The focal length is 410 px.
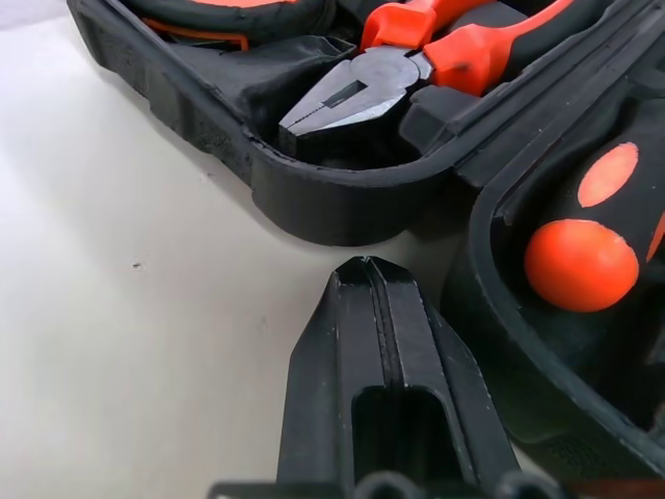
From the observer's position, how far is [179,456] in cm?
7.4

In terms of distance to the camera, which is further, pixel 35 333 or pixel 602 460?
pixel 35 333

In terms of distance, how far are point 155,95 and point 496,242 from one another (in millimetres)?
86

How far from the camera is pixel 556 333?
0.086m

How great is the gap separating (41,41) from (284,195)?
0.392 feet

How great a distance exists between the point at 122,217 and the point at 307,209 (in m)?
0.051

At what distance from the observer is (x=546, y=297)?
8.6 centimetres

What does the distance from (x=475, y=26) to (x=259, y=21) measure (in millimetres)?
57

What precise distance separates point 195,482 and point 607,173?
0.105m

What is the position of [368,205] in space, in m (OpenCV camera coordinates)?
(0.007, -0.009, 0.078)

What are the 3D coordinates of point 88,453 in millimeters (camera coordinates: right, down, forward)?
(-44, 36, 73)

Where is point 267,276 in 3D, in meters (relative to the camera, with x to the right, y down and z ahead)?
(-0.015, 0.006, 0.098)

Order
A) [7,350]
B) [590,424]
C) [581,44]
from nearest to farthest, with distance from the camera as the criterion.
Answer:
[590,424], [7,350], [581,44]

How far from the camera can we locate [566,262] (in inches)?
3.15

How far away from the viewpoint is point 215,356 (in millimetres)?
85

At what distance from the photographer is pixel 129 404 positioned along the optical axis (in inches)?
3.07

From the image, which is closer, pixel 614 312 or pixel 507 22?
pixel 614 312

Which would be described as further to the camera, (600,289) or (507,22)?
(507,22)

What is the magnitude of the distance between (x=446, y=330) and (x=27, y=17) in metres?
0.174

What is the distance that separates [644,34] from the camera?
120mm

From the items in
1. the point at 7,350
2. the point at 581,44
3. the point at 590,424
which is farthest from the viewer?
the point at 581,44

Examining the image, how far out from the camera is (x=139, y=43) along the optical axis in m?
0.093

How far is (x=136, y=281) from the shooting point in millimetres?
93
